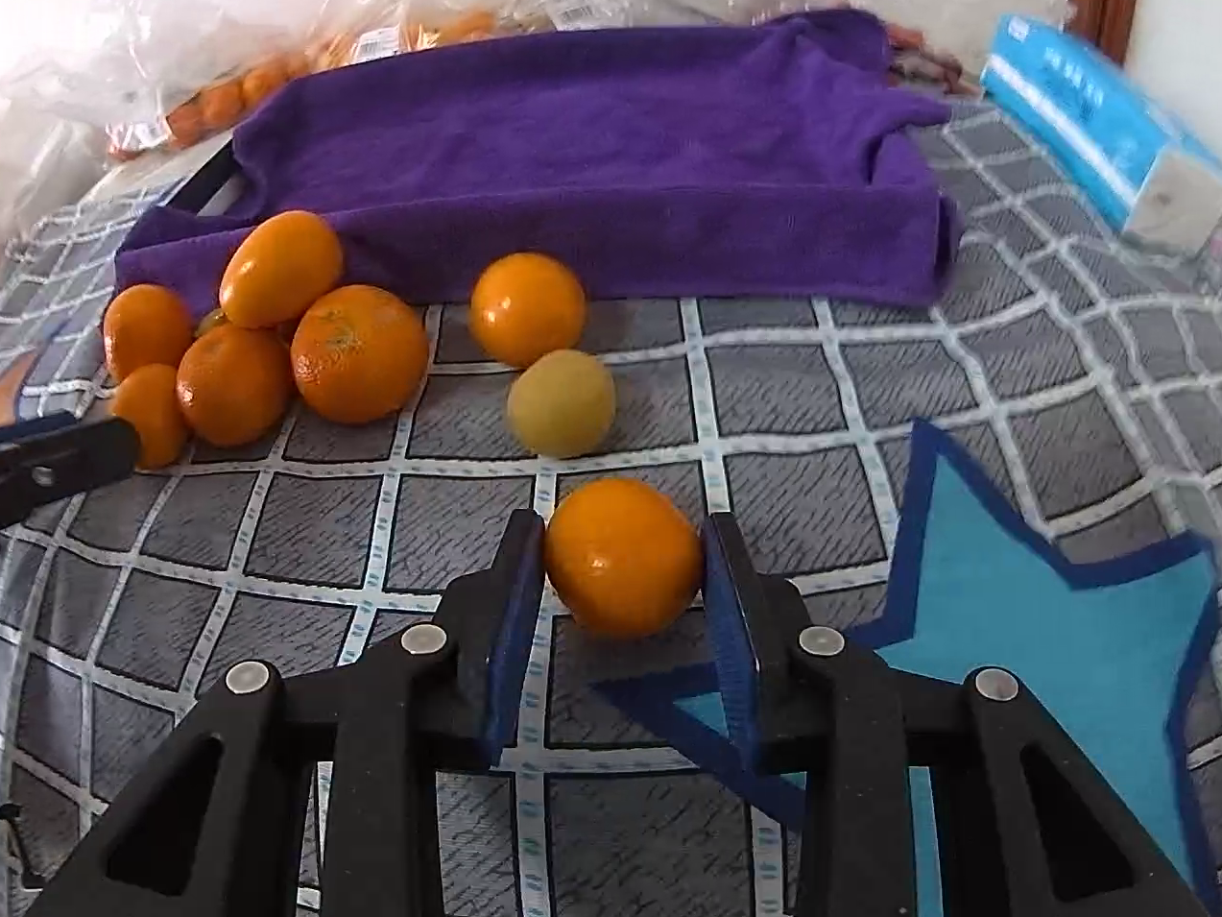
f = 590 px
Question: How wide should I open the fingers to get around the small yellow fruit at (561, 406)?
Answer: Maybe 28 mm.

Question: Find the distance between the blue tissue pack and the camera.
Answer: That's 199 mm.

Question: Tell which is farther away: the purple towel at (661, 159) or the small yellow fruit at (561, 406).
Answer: The purple towel is farther.

